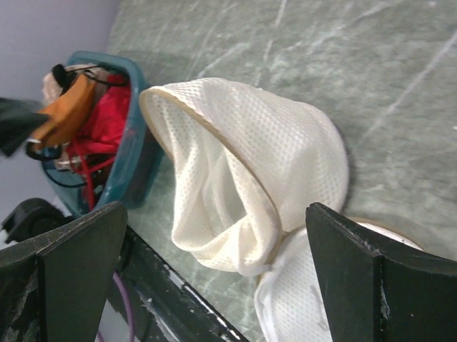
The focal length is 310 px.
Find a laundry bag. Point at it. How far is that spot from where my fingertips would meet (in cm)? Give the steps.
Where the fingertips would meet: pixel (216, 208), depth ≈ 14.9 cm
Laundry bag: pixel (250, 142), depth ≈ 24.6 cm
Forward = object depth - fingertip depth = 24.6 - 14.9 = 9.7 cm
Right of the fingertips ≈ 2.4 cm
Down from the fingertips ≈ -4.0 cm
Distance = √(forward² + right² + down²) = √(9.7² + 2.4² + (-4.0)²) = 10.8 cm
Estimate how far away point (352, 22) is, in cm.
29.6
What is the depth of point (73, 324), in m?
0.098
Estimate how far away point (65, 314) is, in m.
0.093
